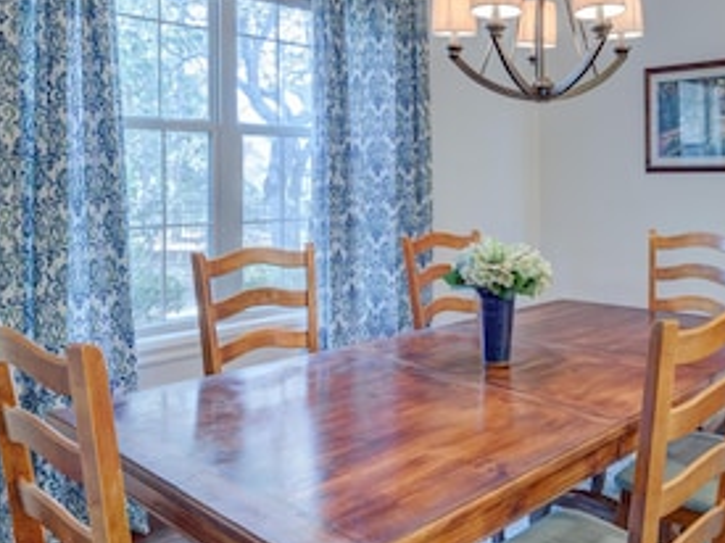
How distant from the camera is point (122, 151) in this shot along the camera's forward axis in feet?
9.52

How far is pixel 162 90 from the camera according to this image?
10.6ft

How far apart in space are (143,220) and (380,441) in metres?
1.98

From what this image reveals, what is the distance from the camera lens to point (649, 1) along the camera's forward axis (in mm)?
4026

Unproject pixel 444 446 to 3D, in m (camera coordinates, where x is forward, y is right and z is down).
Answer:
(1.54, 0.18, 0.35)

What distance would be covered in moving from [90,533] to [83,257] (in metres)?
1.78

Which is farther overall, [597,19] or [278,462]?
[597,19]

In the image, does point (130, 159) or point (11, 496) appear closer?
point (11, 496)

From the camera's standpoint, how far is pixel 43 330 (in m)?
2.75

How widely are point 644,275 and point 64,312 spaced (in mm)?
3038

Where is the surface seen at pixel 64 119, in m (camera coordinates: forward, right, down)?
(2.74, -1.00, -0.54)

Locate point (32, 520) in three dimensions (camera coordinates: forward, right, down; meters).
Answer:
(1.51, -0.57, 0.43)

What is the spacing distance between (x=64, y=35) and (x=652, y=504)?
2441 mm

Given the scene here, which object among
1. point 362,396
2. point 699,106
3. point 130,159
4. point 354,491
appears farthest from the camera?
point 699,106

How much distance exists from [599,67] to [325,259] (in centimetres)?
227

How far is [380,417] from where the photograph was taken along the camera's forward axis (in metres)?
1.75

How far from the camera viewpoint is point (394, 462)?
1.48 meters

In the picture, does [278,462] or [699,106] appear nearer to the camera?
[278,462]

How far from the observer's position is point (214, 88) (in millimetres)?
3373

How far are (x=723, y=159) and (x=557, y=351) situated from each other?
225cm

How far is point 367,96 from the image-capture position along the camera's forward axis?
12.0 feet

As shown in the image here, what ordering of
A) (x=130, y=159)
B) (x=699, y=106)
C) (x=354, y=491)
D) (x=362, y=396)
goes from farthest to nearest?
(x=699, y=106) > (x=130, y=159) > (x=362, y=396) > (x=354, y=491)

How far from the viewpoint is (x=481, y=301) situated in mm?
2091
